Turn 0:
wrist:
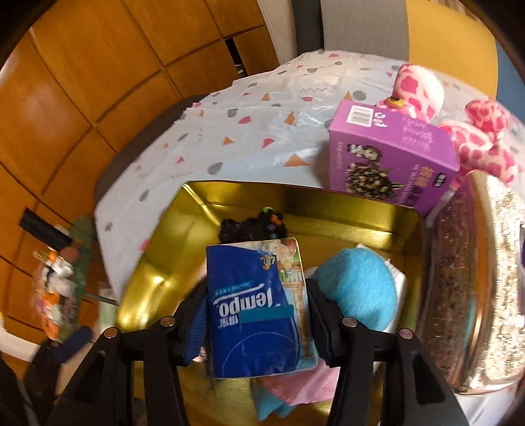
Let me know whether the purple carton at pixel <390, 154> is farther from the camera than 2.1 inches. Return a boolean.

True

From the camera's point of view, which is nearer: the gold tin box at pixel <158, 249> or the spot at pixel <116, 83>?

The gold tin box at pixel <158, 249>.

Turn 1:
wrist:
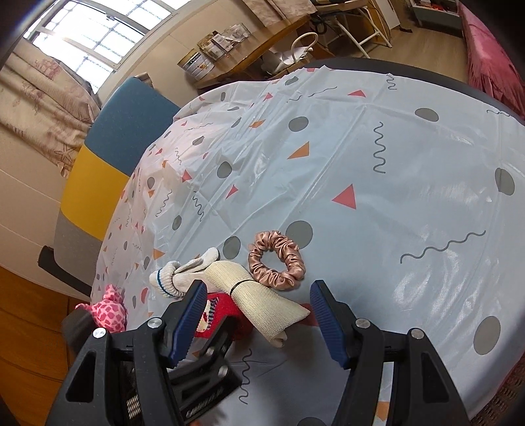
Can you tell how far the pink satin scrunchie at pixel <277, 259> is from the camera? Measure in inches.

8.0 inches.

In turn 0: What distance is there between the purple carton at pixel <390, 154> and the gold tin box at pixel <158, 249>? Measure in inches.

10.6 inches.

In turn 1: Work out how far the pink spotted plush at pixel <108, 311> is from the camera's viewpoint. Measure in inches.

13.8 inches.

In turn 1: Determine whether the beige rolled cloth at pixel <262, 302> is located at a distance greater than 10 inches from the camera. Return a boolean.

False

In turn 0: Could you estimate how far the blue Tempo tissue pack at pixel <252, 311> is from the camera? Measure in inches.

3.6 inches.

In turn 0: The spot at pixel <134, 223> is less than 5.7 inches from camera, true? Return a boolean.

False

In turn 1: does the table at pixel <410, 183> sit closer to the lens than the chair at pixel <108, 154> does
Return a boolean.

True

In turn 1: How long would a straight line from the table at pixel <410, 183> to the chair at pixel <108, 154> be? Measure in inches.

39.1 inches.

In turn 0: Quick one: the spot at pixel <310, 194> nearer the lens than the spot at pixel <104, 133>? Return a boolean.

True

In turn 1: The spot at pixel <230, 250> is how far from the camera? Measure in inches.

10.0 inches.

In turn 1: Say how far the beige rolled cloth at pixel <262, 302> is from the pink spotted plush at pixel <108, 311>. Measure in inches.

16.8 inches.

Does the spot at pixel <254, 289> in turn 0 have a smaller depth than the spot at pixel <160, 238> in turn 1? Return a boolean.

True

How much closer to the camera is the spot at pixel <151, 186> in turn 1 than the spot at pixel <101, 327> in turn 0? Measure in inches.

7.5 inches.

